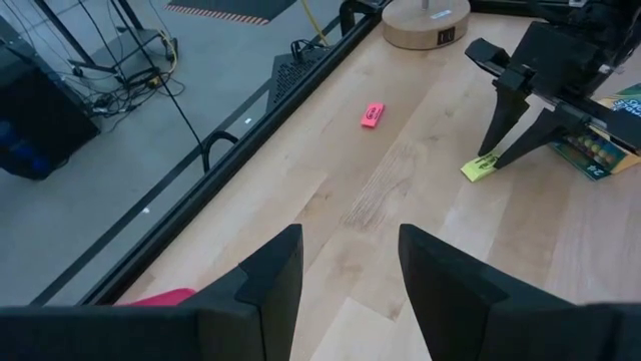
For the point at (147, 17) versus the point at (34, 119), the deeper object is the point at (147, 17).
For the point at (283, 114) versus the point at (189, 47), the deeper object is the point at (189, 47).
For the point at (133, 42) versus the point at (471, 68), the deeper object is the point at (133, 42).
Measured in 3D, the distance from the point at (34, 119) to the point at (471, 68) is seven feet.
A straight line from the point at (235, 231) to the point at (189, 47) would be nine feet long.
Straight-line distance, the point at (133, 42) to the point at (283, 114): nine feet.
